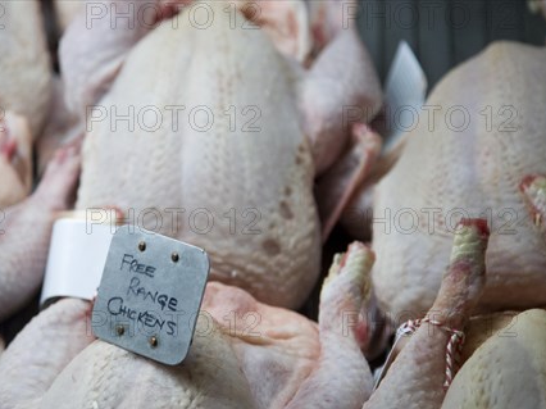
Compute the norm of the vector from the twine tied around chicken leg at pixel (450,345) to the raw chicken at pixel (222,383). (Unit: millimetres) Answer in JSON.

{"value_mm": 126}

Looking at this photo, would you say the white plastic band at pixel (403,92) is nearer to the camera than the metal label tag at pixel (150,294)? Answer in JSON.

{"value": false}

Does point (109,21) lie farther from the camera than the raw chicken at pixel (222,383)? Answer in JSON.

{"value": true}

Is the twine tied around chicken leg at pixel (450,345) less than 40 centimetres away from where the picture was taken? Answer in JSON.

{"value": false}

